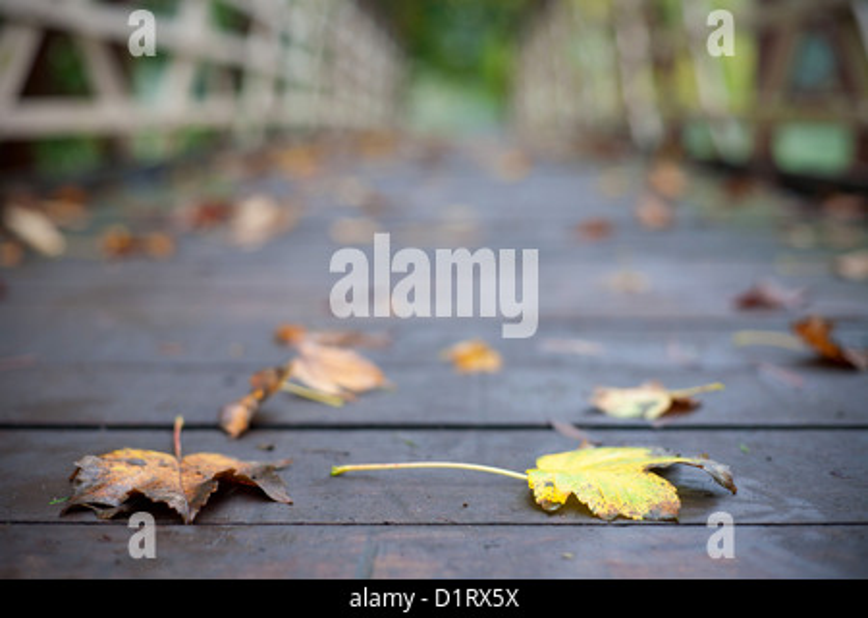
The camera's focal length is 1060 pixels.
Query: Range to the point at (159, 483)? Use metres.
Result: 0.465 metres
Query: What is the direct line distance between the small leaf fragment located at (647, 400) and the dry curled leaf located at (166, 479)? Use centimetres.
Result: 25.5 centimetres
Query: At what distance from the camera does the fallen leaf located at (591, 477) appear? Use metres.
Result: 0.461 metres
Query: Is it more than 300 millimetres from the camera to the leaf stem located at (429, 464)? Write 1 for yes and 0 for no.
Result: 1
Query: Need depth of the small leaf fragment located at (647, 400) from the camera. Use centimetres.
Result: 56.9 centimetres
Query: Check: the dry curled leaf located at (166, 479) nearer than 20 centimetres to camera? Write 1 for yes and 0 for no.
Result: 0
